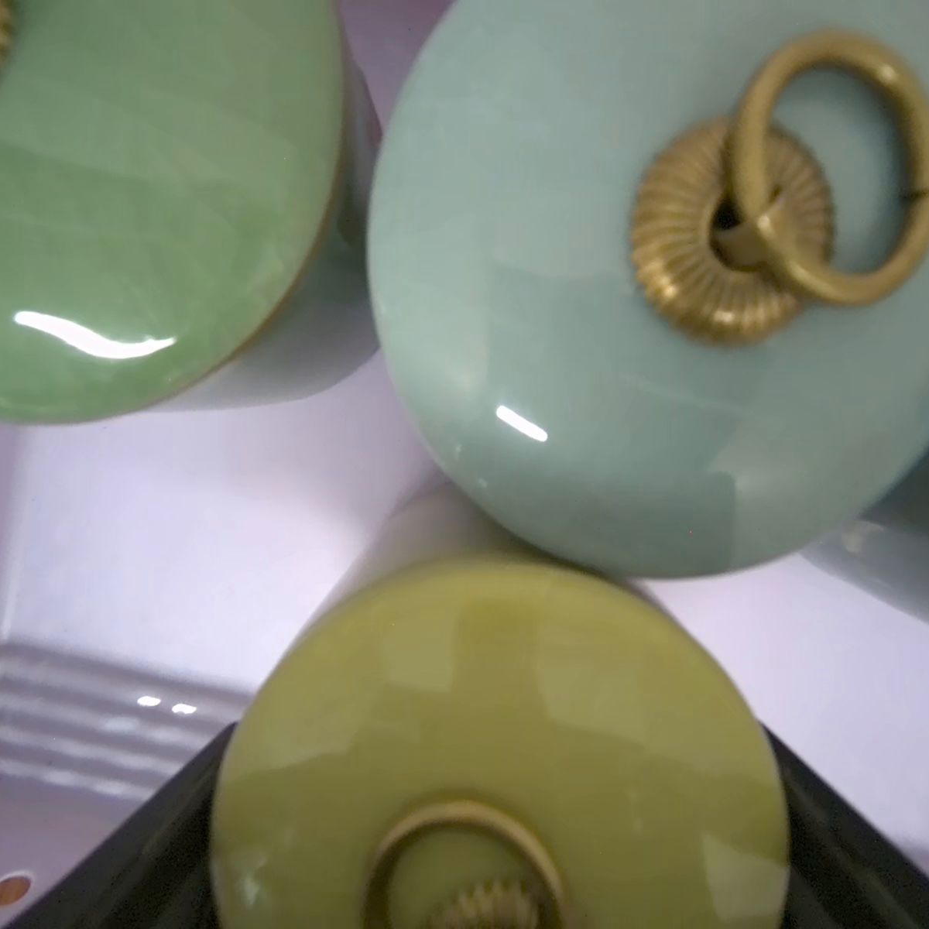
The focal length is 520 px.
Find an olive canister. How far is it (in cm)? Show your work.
Location: (501, 756)
Endpoints: (250, 707), (749, 707)
Span in pixels = 749 − 250 = 499 px
Real span ≈ 6.2 cm
Distance from the camera = focal length × real span ÷ span in pixels = 520 × 6.2 ÷ 499 = 6.5 cm
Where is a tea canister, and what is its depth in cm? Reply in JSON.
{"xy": [671, 392], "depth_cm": 6.1}
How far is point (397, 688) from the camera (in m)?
0.061
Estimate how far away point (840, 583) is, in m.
0.156
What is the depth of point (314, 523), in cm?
14.8
